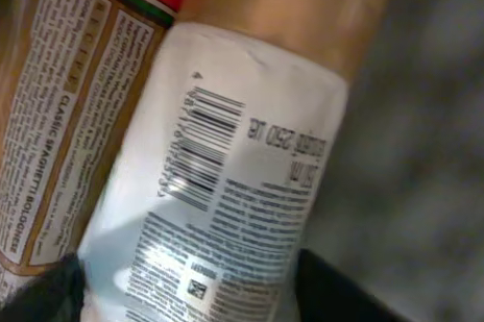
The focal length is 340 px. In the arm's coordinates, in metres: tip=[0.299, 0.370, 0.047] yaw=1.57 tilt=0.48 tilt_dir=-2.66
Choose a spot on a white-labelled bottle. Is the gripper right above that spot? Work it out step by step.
White-labelled bottle: pixel (222, 171)
Going straight down, the gripper lands at: (188, 269)
Error right in the image: about 0.012 m
Error up in the image: about 0.030 m
Image right, in the arm's axes = (cos(yaw), sin(yaw)) = (cos(1.57), sin(1.57)) = (0.001, 1.000)
Image up, in the arm's axes = (-sin(yaw), cos(yaw)) = (-1.000, 0.001)
Move = error right * image right + error up * image up = 0.012 * (0.001, 1.000) + 0.030 * (-1.000, 0.001) = (-0.030, 0.012) m
Target = tip + move = (0.299, 0.370) + (-0.030, 0.012) = (0.269, 0.382) m
Distance to move = sqrt((-0.030)^2 + 0.012^2) = 0.032 m
Lined up (within 0.02 m)? 0.032 >= 0.02, so no
